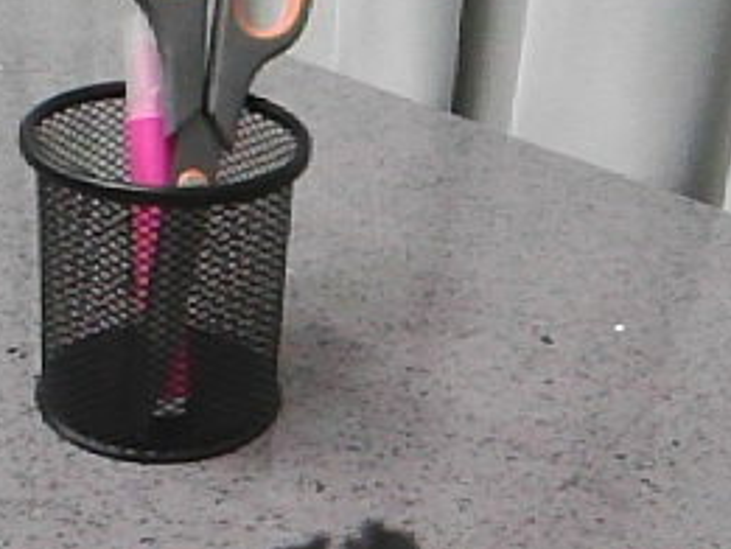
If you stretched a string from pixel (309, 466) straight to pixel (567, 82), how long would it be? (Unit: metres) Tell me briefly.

The 3D distance between pixel (309, 466) and pixel (567, 82) comes to 0.310 meters.

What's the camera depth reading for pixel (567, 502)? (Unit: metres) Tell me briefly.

Looking through the camera, pixel (567, 502) is about 0.432 meters away.

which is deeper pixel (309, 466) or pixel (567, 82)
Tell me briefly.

Ranking pixel (309, 466) and pixel (567, 82) by depth, the farther comes out as pixel (567, 82).

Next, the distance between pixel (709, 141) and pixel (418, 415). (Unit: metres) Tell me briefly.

The distance from pixel (709, 141) to pixel (418, 415) is 0.278 meters.

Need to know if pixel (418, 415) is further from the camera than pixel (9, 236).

no

